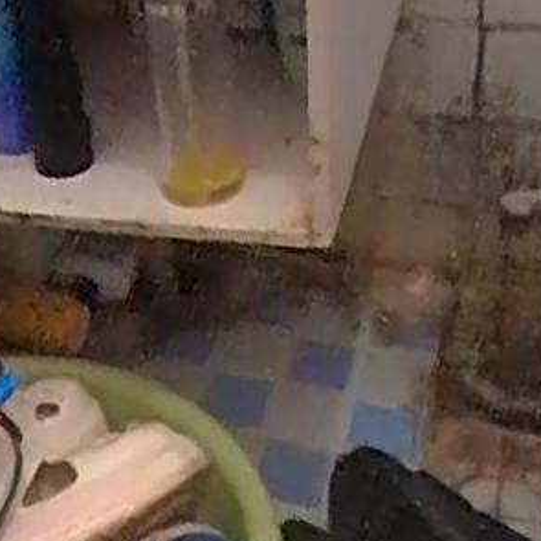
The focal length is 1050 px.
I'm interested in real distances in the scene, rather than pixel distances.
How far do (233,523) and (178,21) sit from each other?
369mm

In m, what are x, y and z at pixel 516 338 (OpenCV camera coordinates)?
(0.246, 0.067, 1.102)

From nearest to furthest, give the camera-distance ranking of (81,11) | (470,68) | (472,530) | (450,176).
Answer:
1. (81,11)
2. (472,530)
3. (470,68)
4. (450,176)

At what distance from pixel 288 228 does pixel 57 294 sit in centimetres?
50.1

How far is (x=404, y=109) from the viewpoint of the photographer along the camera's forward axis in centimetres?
112.4

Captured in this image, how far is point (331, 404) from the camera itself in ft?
3.704

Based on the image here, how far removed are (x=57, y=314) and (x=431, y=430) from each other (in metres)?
0.413

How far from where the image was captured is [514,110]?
3.583ft

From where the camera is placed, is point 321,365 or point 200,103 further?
point 321,365

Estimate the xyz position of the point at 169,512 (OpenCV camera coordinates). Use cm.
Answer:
(-6.7, 15.9, 71.2)

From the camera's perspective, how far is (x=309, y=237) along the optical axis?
71.1 cm

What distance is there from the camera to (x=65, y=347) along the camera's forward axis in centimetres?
117.6

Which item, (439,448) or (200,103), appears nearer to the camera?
(200,103)

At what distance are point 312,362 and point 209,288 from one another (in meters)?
0.134

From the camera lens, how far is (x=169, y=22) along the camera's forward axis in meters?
0.671

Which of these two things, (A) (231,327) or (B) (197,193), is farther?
(A) (231,327)

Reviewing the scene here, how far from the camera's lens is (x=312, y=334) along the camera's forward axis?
114.7 cm

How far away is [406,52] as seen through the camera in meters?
1.075

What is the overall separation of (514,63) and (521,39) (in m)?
0.039

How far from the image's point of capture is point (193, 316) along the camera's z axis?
1157 mm

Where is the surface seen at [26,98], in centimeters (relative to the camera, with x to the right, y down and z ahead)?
(-18.4, -13.0, 77.8)

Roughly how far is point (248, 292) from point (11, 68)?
1.499ft

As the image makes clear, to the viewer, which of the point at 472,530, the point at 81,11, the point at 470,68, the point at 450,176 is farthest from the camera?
the point at 450,176
